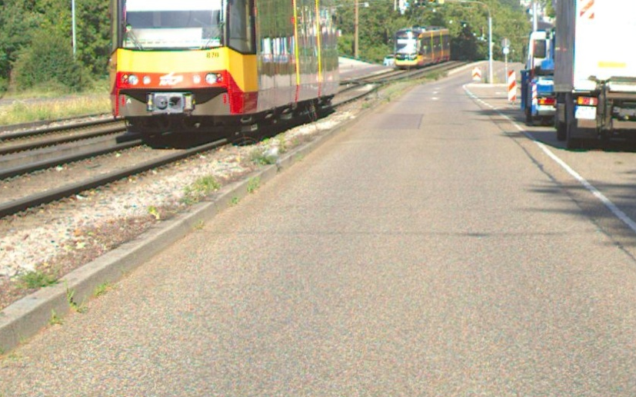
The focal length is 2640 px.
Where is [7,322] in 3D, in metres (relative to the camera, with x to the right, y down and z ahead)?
(-1.62, 0.64, 13.80)

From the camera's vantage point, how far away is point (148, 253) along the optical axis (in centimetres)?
1901

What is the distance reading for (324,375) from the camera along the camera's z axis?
42.0 feet

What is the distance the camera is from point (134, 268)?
58.7 ft

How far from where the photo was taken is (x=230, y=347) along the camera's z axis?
1396 centimetres

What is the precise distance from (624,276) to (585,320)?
3.48 meters

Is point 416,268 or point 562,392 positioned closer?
point 562,392

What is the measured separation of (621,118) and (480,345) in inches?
1244

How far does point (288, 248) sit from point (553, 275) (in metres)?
2.79

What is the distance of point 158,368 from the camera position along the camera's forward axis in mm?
12905

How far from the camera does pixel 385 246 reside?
851 inches

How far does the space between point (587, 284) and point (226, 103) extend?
2752cm

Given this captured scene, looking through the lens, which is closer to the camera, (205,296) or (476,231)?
(205,296)

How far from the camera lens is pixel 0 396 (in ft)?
38.7

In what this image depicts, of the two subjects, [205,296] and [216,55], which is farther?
[216,55]

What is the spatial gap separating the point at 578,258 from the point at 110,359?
26.4ft

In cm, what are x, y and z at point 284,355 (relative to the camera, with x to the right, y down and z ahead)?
(-17, 80, 1358)

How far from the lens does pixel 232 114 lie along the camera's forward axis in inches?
1797

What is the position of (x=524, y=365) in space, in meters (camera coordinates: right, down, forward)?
(1.04, 0.84, 13.32)

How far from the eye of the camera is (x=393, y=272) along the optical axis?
19.0 metres

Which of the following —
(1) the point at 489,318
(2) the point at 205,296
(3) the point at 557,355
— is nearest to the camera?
(3) the point at 557,355

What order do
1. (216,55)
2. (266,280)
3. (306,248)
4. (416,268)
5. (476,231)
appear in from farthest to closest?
1. (216,55)
2. (476,231)
3. (306,248)
4. (416,268)
5. (266,280)

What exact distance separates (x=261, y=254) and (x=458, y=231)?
3637mm
